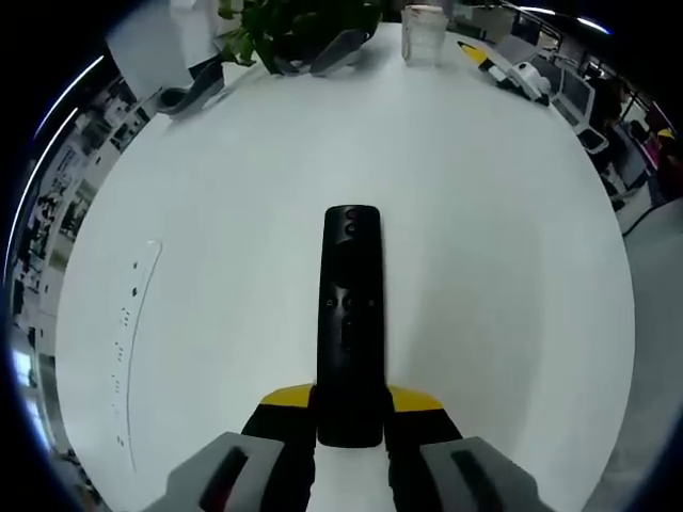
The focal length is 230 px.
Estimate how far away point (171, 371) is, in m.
0.128
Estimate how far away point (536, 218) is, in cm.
15.3
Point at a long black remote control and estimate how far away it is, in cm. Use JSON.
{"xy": [349, 395], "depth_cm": 10.0}
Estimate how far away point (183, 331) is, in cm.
14.0
